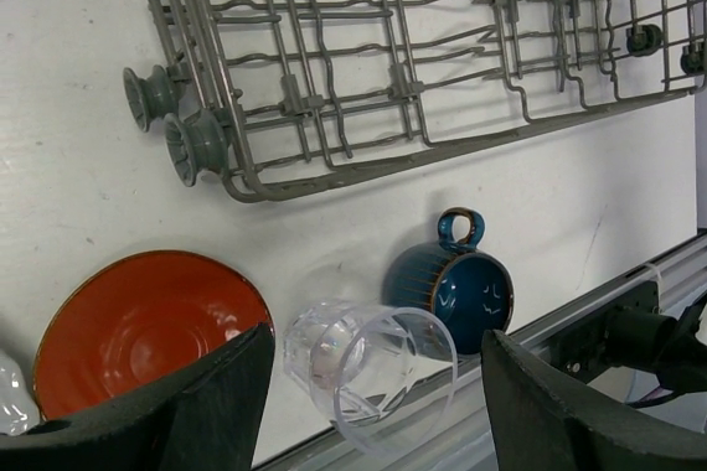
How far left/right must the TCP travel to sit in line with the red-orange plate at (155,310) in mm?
left: 125

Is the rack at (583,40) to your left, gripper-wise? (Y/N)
N

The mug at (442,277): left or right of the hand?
right

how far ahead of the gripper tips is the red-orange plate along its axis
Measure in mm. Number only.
70

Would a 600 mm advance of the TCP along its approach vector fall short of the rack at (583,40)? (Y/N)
N

